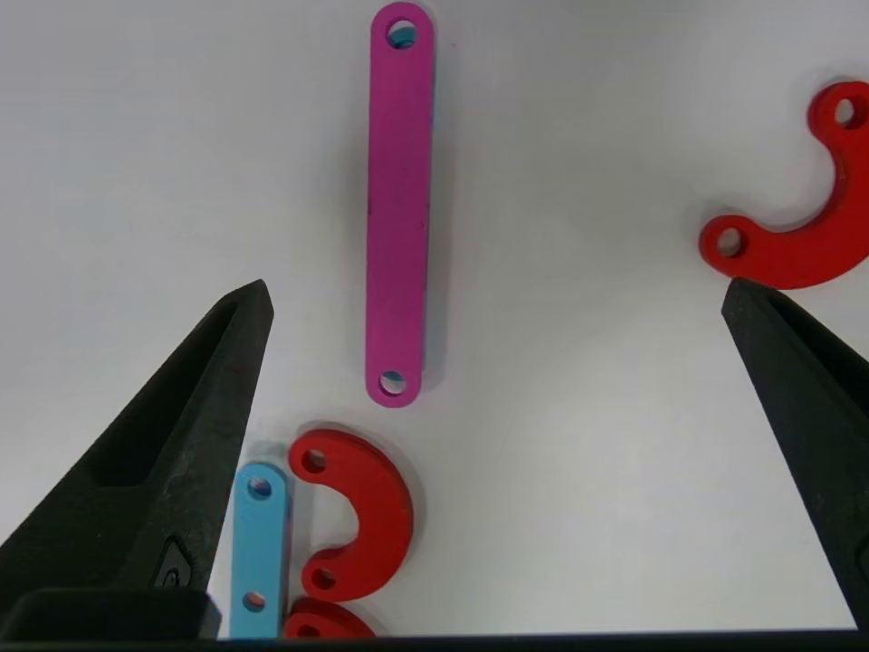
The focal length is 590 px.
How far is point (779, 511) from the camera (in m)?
0.211
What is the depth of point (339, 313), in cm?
21.3
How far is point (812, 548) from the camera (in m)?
0.212
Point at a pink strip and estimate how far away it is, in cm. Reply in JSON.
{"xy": [402, 64], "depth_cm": 18.1}
